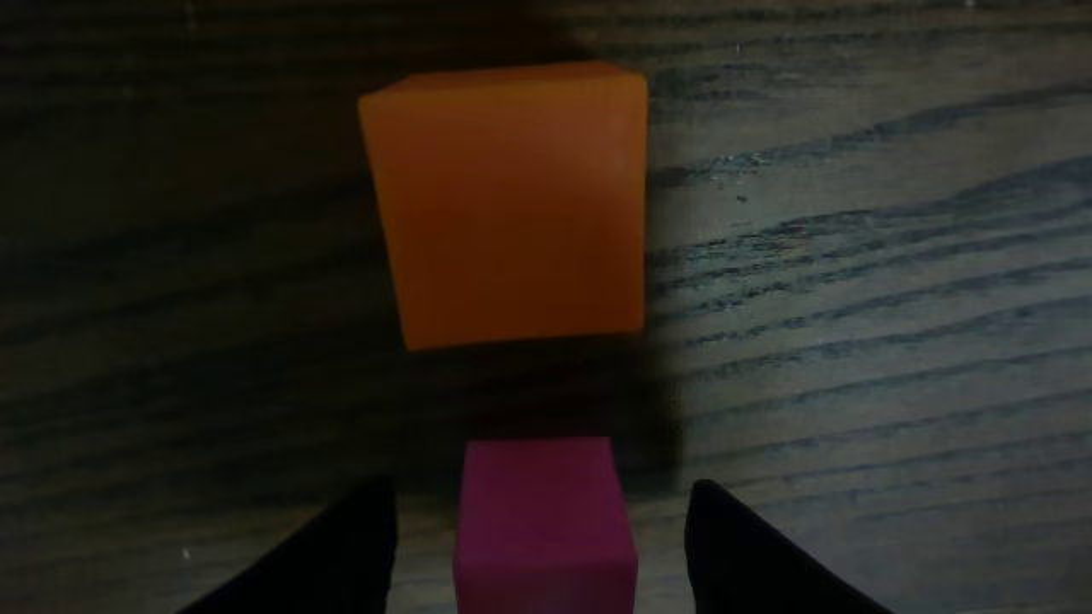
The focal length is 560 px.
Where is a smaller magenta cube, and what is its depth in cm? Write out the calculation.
Position in the image: (545, 522)
Endpoints: (459, 526), (628, 526)
Size in pixels = 628 - 459 = 169 px
Real size ~ 2.5 cm
Depth = focal length * real size / size in pixels = 560 * 2.5 / 169 = 8.3 cm
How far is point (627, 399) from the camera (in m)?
0.096
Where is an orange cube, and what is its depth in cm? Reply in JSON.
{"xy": [509, 202], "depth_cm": 5.3}
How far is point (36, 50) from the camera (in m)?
0.069
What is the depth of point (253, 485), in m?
0.101
